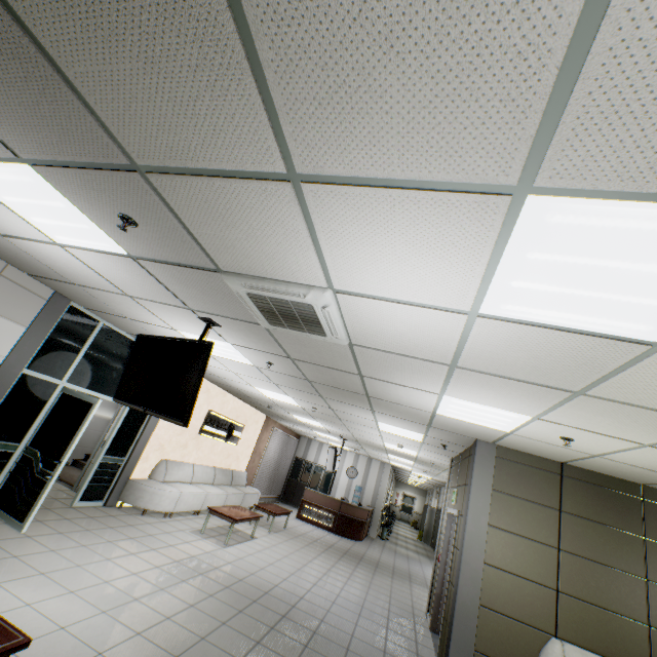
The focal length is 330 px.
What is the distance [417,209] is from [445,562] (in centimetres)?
766

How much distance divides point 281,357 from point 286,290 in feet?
7.18

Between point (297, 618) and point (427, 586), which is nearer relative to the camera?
point (297, 618)

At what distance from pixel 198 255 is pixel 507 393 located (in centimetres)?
312

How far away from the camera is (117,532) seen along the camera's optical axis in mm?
5828

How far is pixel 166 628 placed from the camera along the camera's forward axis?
367 centimetres

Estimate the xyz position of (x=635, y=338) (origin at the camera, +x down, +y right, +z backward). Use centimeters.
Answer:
(6, 176, -188)

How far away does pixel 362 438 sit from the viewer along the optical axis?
10.3 metres

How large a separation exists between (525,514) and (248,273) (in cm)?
527

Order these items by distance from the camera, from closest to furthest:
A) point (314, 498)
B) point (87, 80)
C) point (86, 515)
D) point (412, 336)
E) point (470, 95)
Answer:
1. point (470, 95)
2. point (87, 80)
3. point (412, 336)
4. point (86, 515)
5. point (314, 498)

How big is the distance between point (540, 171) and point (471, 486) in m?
5.17

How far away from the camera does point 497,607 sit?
4473 millimetres

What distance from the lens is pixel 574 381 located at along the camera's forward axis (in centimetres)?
257

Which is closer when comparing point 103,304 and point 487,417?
point 487,417

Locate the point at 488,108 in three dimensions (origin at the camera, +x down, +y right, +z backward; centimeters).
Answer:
(-72, 52, -107)

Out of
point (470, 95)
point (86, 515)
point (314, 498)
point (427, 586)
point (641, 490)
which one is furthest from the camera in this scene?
point (314, 498)

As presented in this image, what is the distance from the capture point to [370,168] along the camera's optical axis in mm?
1418

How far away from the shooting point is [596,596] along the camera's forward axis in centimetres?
433

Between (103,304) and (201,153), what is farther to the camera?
(103,304)

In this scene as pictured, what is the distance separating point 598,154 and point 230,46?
1.31 metres

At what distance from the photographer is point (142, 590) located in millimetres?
4254

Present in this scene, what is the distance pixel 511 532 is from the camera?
15.8ft

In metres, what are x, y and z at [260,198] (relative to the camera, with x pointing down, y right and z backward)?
(-0.71, -0.38, -1.81)
